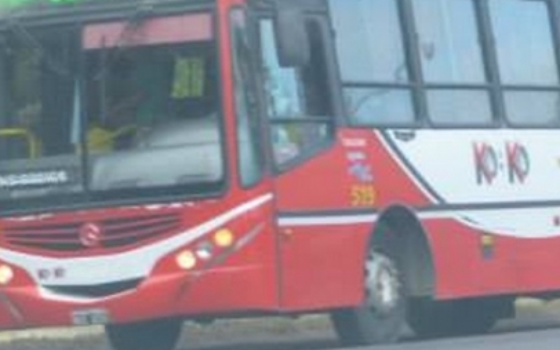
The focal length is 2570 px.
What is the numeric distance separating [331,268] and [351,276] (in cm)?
26

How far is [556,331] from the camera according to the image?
1020 inches

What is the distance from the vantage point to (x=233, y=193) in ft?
70.0

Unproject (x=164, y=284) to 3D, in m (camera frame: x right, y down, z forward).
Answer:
(-0.96, 0.91, 21.41)

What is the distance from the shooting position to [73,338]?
25.7m

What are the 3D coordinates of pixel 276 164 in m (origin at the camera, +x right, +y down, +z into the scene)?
(-0.03, -0.09, 21.65)

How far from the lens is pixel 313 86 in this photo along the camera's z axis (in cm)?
2234

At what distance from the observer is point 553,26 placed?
25571 millimetres

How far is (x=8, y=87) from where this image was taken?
882 inches

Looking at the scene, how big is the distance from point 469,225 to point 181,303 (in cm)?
374

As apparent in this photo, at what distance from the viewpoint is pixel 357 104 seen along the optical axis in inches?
895

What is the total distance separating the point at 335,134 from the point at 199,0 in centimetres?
184

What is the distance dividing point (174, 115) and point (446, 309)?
18.8 ft

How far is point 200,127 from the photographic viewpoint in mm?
21494

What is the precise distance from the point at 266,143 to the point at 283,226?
719 millimetres

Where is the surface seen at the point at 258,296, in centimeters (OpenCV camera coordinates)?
(-18, 102, 2138)

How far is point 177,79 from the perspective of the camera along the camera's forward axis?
21.5m

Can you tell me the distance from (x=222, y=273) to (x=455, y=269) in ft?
10.5
